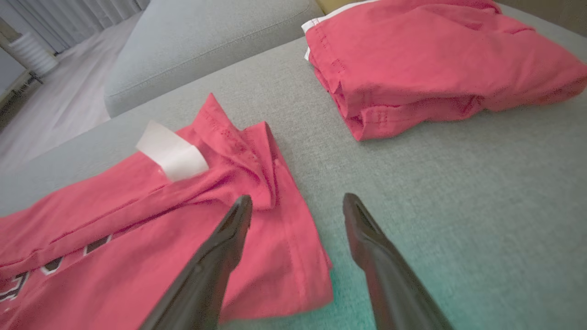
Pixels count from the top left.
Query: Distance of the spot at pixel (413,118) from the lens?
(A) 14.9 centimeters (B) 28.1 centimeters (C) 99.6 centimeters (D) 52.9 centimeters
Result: (A) 14.9 centimeters
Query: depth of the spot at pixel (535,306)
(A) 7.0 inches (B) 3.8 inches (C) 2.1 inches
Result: (B) 3.8 inches
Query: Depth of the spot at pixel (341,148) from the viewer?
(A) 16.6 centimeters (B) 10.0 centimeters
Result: (A) 16.6 centimeters
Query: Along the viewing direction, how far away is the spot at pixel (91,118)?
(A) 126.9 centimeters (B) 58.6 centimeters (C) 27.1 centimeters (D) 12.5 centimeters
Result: (A) 126.9 centimeters
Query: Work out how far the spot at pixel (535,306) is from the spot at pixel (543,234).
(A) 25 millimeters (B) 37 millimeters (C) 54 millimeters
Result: (B) 37 millimeters
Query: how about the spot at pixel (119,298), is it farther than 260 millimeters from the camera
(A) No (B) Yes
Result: (A) No
